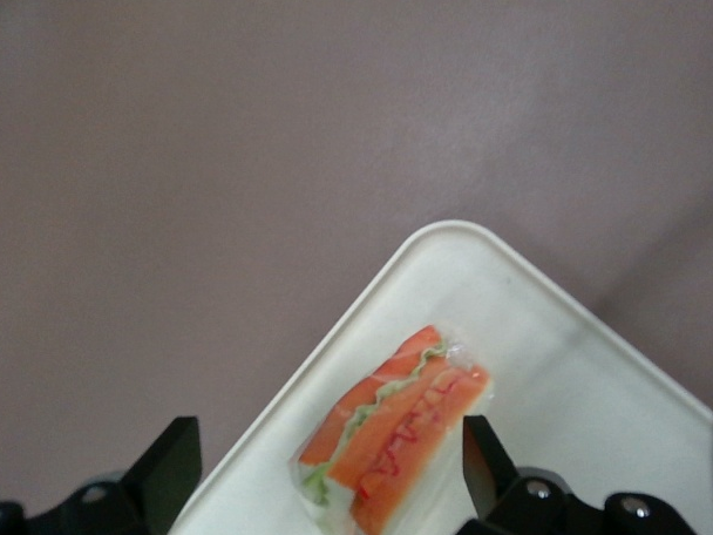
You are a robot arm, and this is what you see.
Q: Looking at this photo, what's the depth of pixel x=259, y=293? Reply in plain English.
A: That's 0.285m.
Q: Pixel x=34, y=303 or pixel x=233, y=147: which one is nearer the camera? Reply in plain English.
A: Pixel x=233, y=147 is closer to the camera.
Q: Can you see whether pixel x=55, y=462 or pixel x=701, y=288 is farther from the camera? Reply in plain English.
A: That's pixel x=55, y=462.
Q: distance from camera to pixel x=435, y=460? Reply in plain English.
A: About 0.186m from the camera.
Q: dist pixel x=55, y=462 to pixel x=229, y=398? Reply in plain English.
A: Around 0.153m.
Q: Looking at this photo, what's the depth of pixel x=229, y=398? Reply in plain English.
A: I'd say 0.293m.
